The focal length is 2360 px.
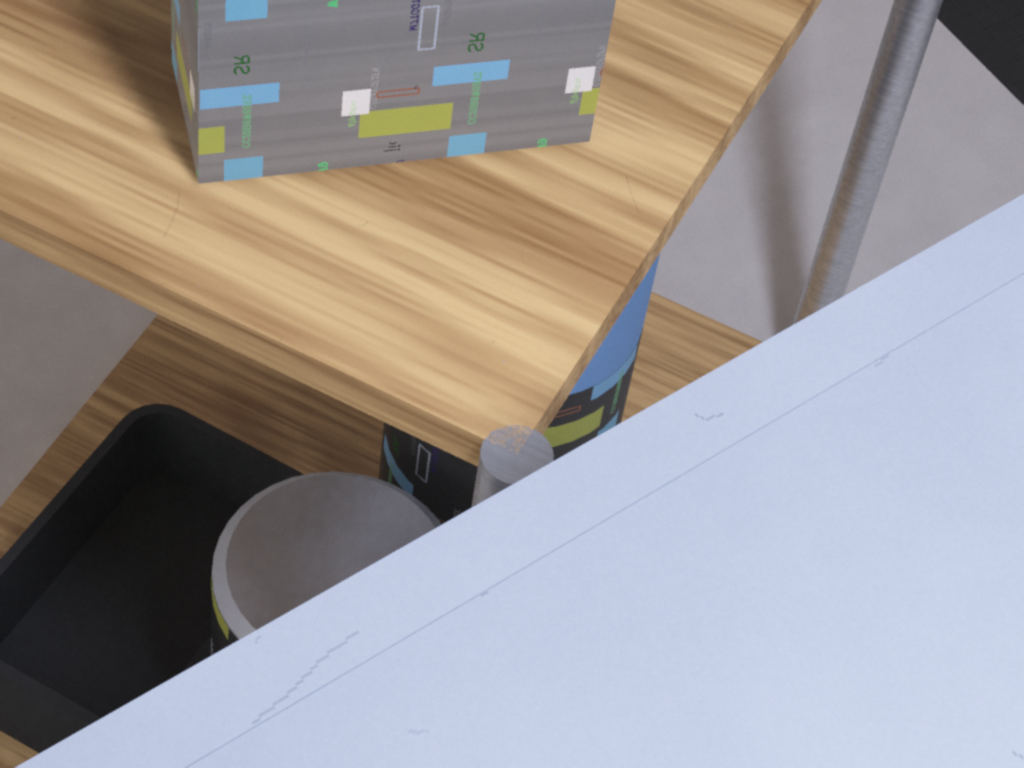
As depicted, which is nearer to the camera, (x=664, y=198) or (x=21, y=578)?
(x=664, y=198)

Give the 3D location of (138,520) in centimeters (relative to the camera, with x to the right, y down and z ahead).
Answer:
(-13.2, 4.8, 83.5)

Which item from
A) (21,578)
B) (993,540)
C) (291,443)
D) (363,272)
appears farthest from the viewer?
(291,443)

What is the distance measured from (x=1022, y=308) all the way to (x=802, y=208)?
647 millimetres

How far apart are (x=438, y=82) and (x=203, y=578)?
1.160ft

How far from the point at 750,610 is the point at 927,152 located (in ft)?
2.400

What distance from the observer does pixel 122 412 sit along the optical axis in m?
0.866

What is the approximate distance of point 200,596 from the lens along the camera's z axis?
0.818 metres

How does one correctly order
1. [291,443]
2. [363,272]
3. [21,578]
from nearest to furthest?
[363,272]
[21,578]
[291,443]

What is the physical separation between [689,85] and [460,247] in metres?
0.076

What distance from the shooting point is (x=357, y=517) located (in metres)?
0.716

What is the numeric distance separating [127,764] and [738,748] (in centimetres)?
7.3

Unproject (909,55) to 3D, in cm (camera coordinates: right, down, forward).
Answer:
(13.1, -10.8, 77.6)

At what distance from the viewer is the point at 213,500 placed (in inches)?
33.20

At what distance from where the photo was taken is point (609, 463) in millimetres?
311

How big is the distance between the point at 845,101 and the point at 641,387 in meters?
0.196

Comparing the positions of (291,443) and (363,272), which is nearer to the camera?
(363,272)

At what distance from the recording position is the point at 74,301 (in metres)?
0.908

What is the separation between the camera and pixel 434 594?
29.6cm

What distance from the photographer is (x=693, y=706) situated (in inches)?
11.43

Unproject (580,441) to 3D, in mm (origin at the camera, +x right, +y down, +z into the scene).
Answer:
(21, 18, 727)

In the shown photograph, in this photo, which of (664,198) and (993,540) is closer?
(993,540)

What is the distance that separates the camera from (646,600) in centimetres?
29.9
